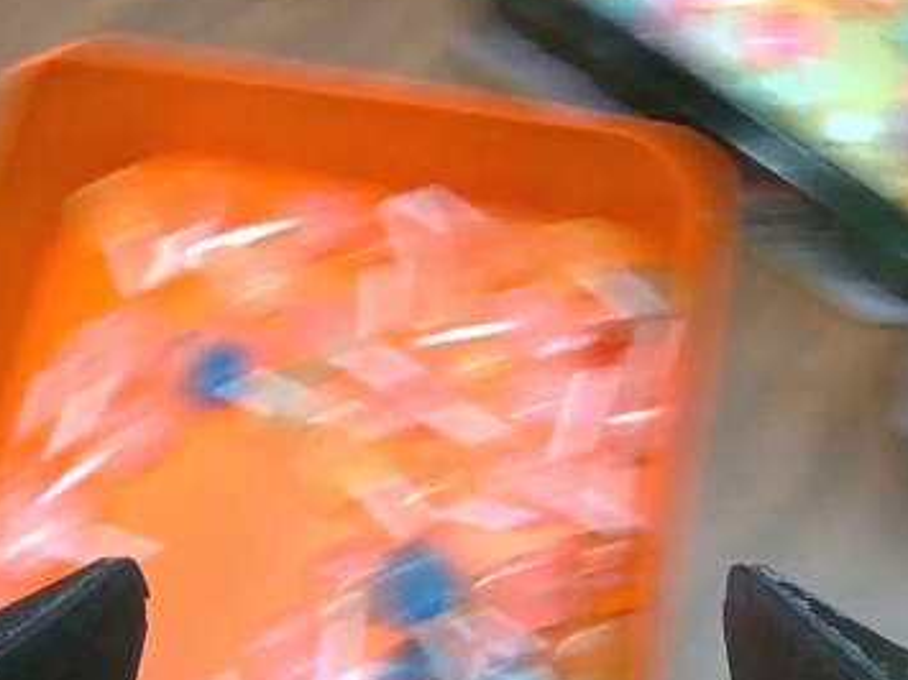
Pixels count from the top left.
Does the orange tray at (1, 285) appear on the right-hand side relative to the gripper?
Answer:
No
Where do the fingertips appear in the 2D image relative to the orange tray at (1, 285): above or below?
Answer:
Below
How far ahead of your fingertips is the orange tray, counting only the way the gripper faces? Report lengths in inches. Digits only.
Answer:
5.1
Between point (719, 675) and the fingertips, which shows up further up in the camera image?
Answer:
The fingertips
